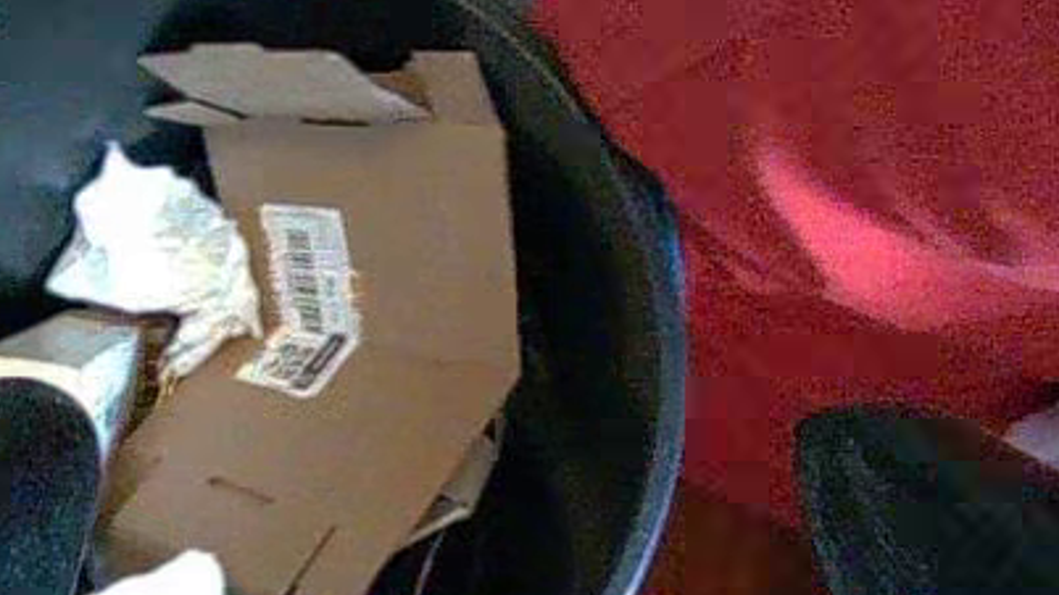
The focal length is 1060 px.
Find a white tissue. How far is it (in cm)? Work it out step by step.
Pixel: (154, 246)
Edges: (73, 203), (260, 336)
Size in pixels = √((260 - 73)² + (336 - 203)²) = 229 px
True size ≈ 9.8 cm
Depth = focal length × true size / size in pixels = 1060 × 9.8 / 229 = 45.4 cm
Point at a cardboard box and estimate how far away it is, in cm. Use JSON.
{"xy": [293, 462], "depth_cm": 42.0}
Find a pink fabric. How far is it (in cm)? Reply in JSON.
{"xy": [920, 14], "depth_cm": 17.7}
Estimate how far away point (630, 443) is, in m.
0.36
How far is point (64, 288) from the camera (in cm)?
47.8
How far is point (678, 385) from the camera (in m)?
0.33
